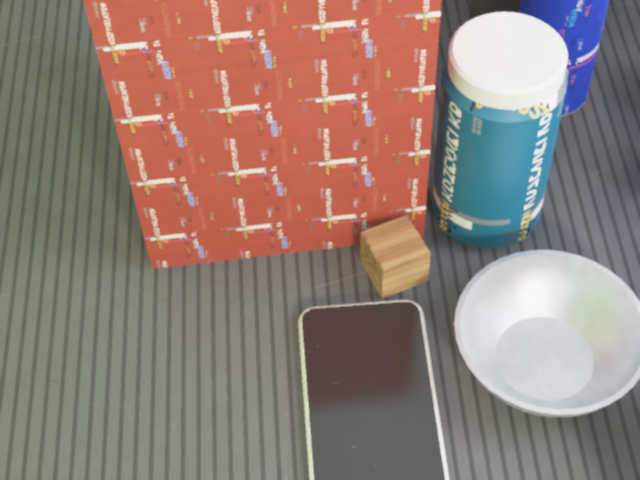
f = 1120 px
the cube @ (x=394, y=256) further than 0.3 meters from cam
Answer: yes
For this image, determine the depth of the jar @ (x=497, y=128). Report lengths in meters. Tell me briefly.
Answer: Depth: 0.597 meters.
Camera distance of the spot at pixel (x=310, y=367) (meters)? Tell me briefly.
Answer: The depth is 0.633 meters.
